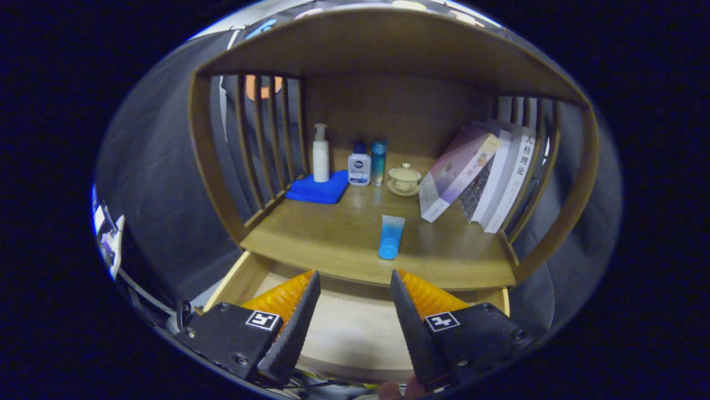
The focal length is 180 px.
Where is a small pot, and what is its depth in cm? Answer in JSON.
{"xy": [405, 176], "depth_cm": 41.1}
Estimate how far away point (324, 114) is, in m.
0.419
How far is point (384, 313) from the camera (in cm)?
27.9
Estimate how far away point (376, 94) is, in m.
0.362
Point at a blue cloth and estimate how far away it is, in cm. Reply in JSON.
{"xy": [307, 190], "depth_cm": 41.9}
